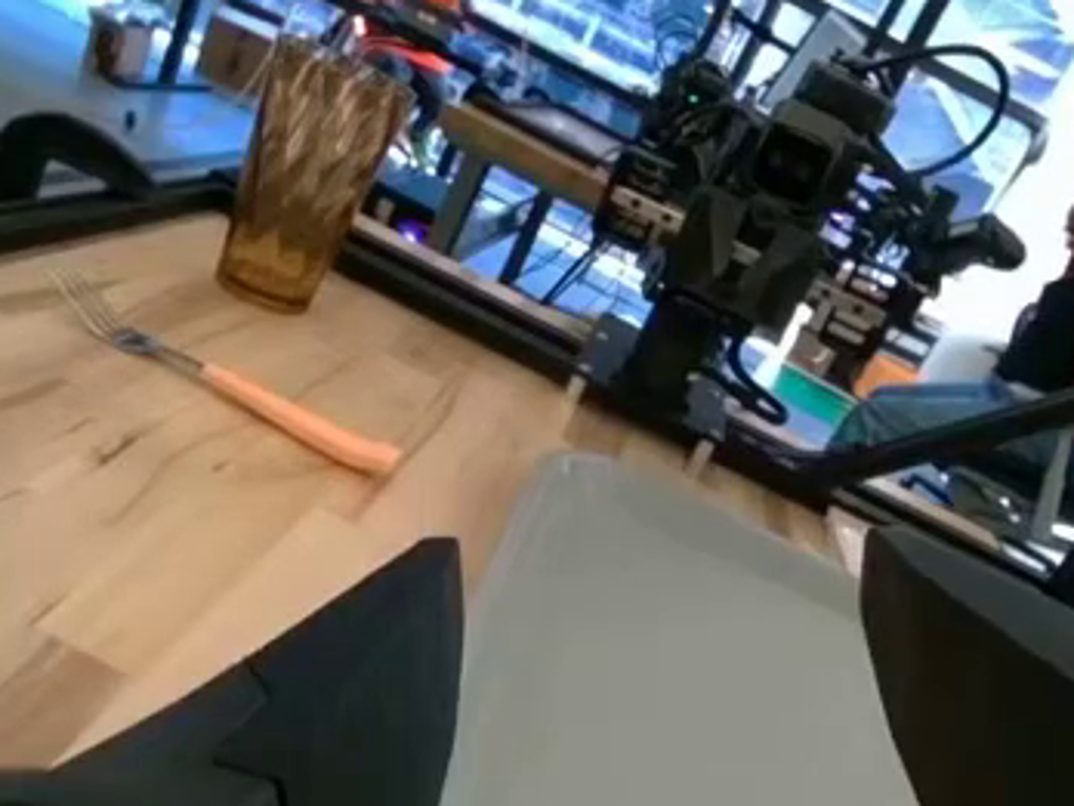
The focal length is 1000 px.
Which half of the picture (left or right) would you mask so that the amber cup disappears? Answer in JSON.
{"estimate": "left"}

Hit the amber cup sideways toward the farthest side edge of the frame. Which way is that, right or left? Answer in JSON.
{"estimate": "right"}

